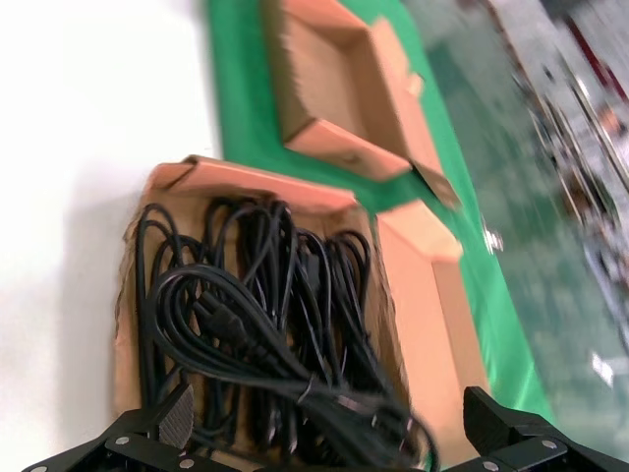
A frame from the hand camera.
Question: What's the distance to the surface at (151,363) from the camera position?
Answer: Approximately 22.9 centimetres.

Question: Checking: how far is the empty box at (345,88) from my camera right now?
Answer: Approximately 59.2 centimetres.

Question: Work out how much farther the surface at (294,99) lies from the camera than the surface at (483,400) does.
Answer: Approximately 28.0 centimetres.

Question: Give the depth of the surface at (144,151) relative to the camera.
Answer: Approximately 31.7 centimetres.

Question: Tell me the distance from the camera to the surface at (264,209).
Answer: Approximately 31.5 centimetres.

